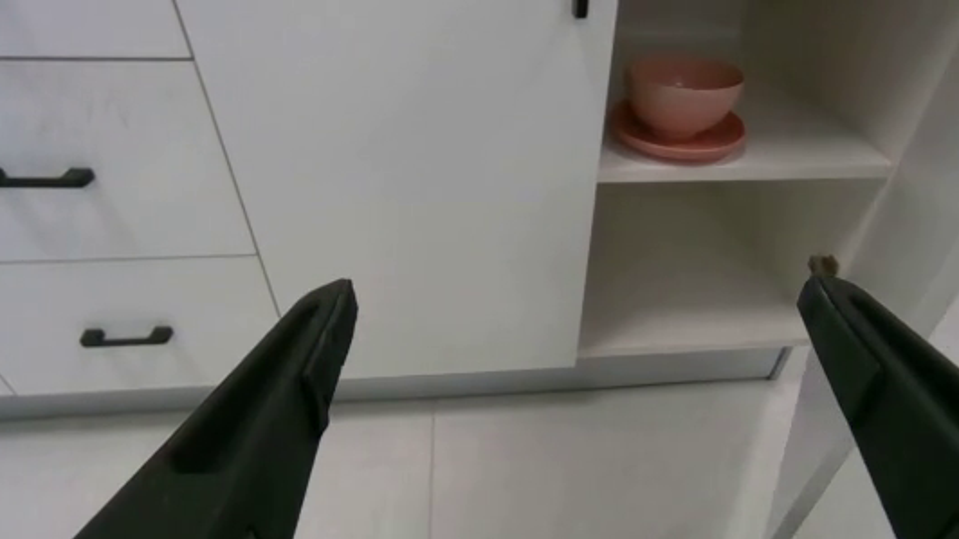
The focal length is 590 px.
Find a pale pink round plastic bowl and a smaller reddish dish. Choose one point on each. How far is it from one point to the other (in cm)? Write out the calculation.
Pale pink round plastic bowl: pixel (669, 101), depth ≈ 67.2 cm
Smaller reddish dish: pixel (712, 145), depth ≈ 69.6 cm
Difference in the image plane ≈ 7.0 cm
Depth difference = 69.6 - 67.2 = 2.4 cm
Total distance = sqrt(difference in the image plane^2 + depth difference^2) = sqrt(7.0^2 + 2.4^2) = 7.4 cm
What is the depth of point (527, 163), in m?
0.625
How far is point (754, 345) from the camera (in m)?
0.877
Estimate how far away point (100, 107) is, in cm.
54.6
